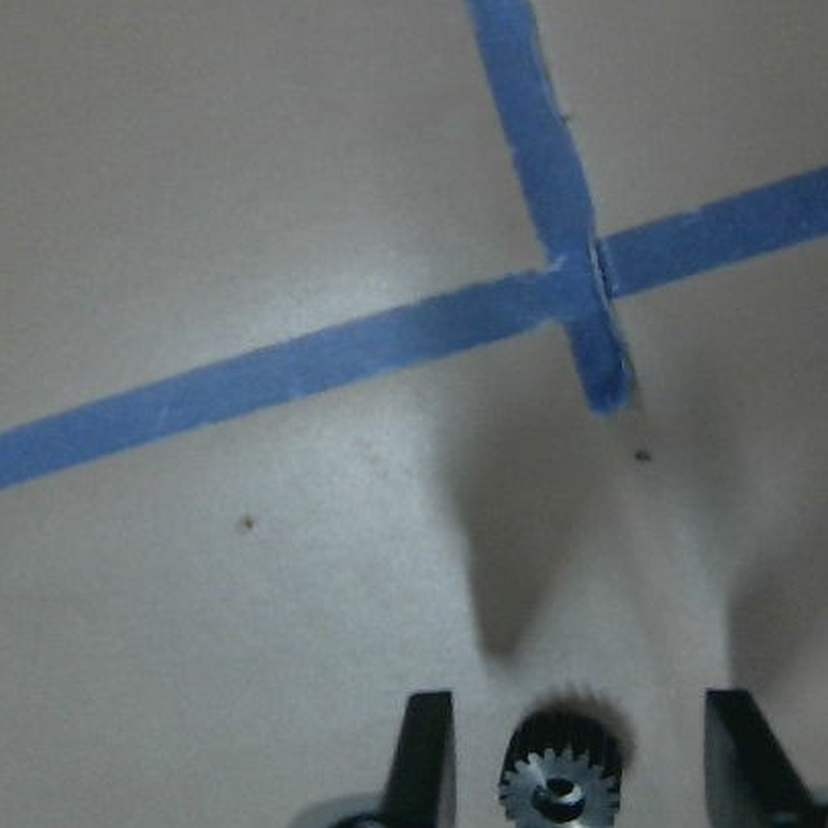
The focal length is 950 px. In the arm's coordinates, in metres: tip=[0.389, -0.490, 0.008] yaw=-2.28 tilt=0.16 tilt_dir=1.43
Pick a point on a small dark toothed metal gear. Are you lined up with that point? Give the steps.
Small dark toothed metal gear: at (559, 784)
Spot straight below the gripper: (581, 715)
Gap right in the picture ≈ -0.004 m
Gap up in the picture ≈ -0.012 m
Picture right, in the arm's axes = (cos(yaw), sin(yaw)) = (cos(-2.28), sin(-2.28)) = (-0.651, -0.759)
Picture up, in the arm's axes = (-sin(yaw), cos(yaw)) = (0.759, -0.651)
Move = gap right × picture right + gap up × picture up = -0.004 × (-0.651, -0.759) + (-0.012) × (0.759, -0.651) = (-0.007, 0.011) m
New position = tip + move = (0.389, -0.490) + (-0.007, 0.011) = (0.382, -0.479) m
Distance to move = √((-0.007)² + 0.011²) = 0.013 m
Lined up (within 0.02 m)? 0.013 < 0.02, so yes
